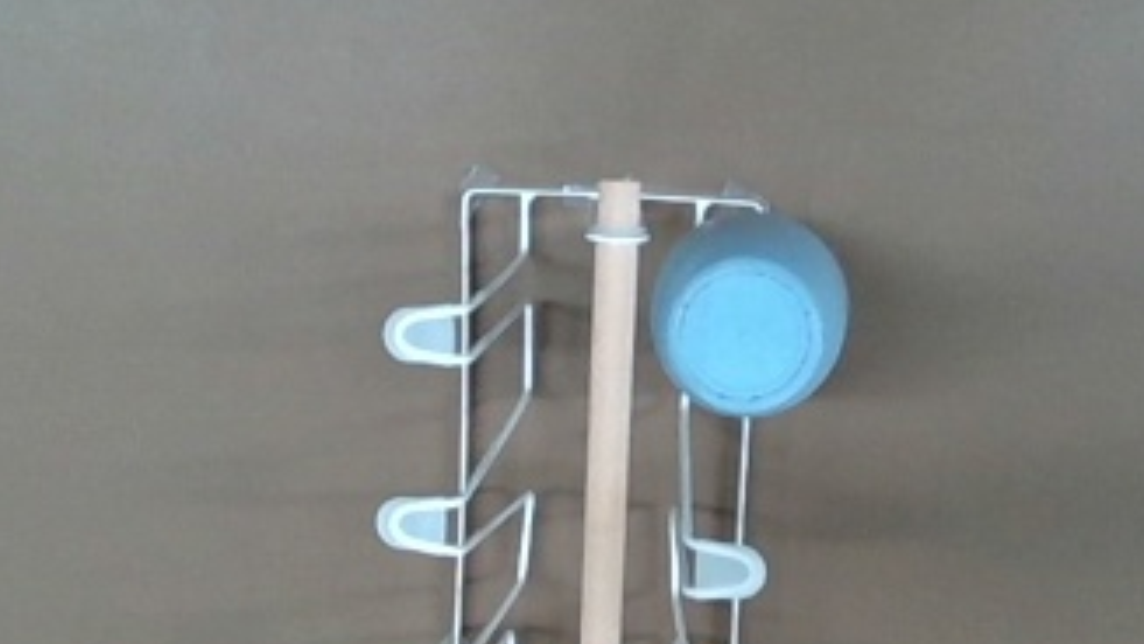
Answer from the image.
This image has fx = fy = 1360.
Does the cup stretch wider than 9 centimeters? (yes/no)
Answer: no
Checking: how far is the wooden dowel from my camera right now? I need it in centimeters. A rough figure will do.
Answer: Close to 45 centimeters.
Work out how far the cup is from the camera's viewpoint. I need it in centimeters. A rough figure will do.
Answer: Around 45 centimeters.
